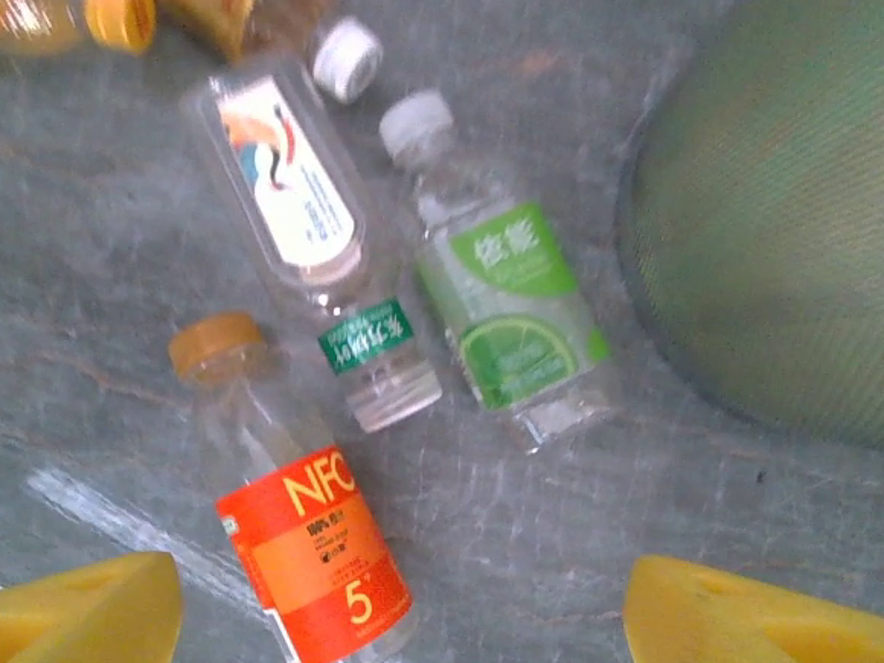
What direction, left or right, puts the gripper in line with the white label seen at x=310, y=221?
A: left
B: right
A: left
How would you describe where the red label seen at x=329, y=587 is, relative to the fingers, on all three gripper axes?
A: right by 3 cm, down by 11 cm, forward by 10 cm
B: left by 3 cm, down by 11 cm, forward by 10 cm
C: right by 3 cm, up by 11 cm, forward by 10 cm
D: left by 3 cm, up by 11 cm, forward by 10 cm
B: left by 3 cm, down by 11 cm, forward by 10 cm
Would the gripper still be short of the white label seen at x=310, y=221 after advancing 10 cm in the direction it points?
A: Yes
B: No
A: Yes
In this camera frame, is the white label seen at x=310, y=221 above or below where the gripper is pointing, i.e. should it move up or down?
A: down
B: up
B: up
